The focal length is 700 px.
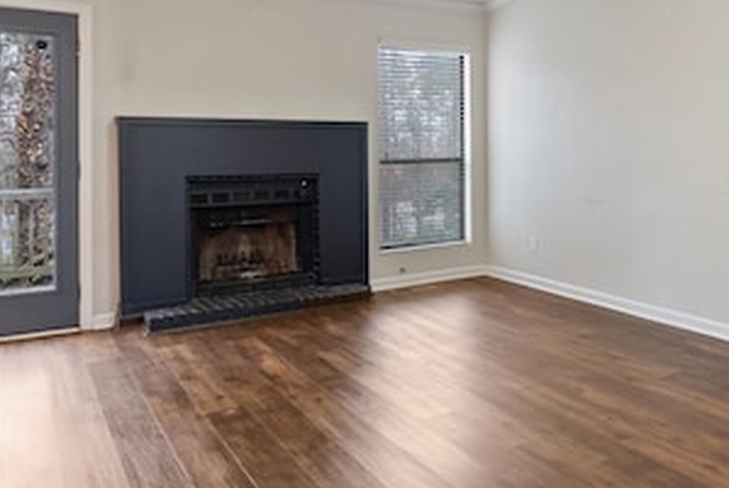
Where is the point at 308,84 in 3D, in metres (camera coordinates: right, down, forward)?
(-0.42, -1.30, 5.77)

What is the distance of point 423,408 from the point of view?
3.47 meters

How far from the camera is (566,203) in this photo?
5.45 m

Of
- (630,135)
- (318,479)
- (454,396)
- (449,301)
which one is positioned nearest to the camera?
(318,479)

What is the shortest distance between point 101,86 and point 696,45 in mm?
4026

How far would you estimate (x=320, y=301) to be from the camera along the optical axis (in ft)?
18.9

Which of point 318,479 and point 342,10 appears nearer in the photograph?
point 318,479

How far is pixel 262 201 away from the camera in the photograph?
5.69m

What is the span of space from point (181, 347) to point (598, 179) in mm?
3068

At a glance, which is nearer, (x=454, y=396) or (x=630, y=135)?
(x=454, y=396)

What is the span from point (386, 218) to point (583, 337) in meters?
2.33

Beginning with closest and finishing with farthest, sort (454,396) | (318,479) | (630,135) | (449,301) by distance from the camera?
(318,479) < (454,396) < (630,135) < (449,301)

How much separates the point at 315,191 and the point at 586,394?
9.94 feet

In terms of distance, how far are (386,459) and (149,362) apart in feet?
6.71

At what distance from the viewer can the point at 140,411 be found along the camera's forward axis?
3751mm

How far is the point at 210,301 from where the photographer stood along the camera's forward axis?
219 inches

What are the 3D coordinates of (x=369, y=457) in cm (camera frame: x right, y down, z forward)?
(5, 84, 301)

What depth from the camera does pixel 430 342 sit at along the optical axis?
454 cm

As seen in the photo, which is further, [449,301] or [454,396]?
[449,301]

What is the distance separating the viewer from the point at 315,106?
582 cm

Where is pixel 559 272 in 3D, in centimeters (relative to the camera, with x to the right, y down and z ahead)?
(161, 23, 562)

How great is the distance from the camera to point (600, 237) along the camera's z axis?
5136 mm

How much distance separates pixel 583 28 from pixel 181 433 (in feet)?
12.6
